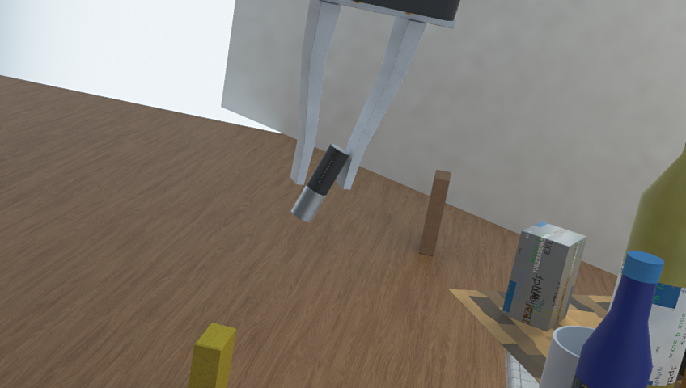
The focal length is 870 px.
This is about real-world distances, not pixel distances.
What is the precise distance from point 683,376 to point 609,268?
3.071 meters

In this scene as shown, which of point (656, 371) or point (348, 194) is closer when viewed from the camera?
point (656, 371)

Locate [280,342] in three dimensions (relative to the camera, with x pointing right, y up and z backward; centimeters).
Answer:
(-19.9, -47.1, -277.3)

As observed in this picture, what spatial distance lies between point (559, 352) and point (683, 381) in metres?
0.281

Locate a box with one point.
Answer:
(544, 275)

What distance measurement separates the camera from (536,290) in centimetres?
113.7

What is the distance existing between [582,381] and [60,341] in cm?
207.6

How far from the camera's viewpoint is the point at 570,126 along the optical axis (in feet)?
13.547

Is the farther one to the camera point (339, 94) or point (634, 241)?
point (339, 94)

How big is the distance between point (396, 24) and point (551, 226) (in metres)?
0.715

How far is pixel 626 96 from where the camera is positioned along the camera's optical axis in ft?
12.849

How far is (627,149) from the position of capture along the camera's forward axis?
3932 mm

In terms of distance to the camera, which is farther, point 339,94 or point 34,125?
point 339,94

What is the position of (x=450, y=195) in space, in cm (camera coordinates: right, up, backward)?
(57.4, -0.7, -468.0)

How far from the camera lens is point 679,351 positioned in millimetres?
940

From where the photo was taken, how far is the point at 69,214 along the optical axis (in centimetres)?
354.3

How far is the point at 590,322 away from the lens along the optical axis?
1199 mm

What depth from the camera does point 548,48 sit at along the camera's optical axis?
4.187 meters
